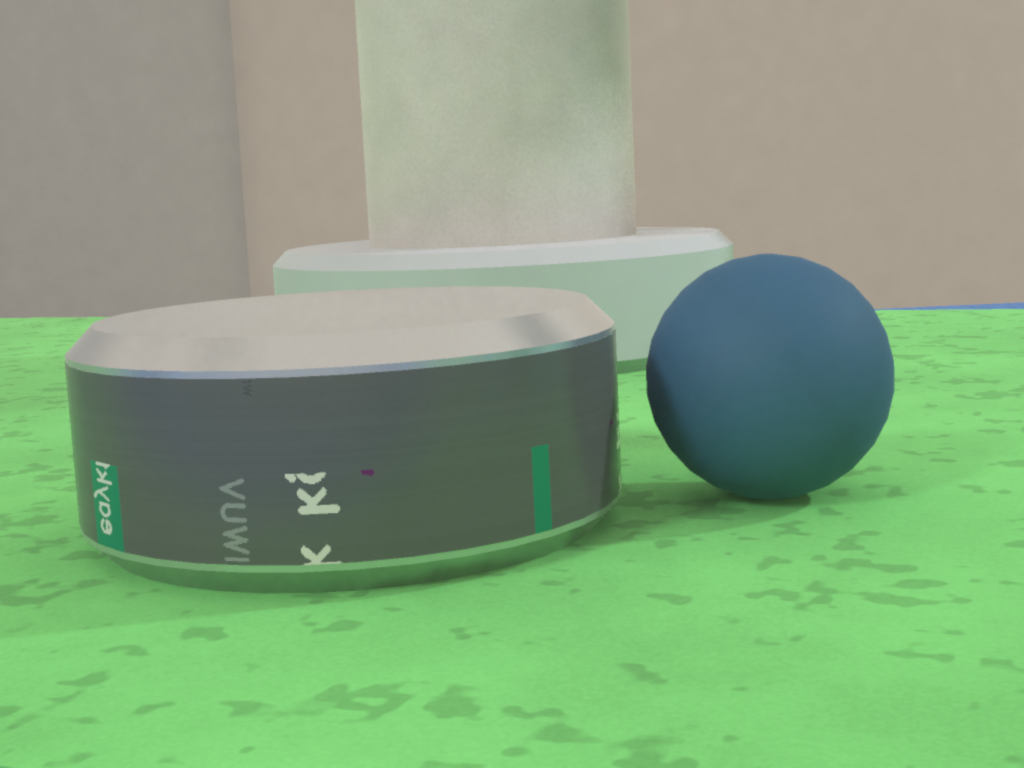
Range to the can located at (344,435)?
19.1 cm
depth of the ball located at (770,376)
22.0 cm
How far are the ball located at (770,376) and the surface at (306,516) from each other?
7.3 cm
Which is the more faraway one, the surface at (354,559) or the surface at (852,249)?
the surface at (852,249)
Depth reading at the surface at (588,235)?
41.8 cm
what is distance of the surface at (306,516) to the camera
19.3 cm
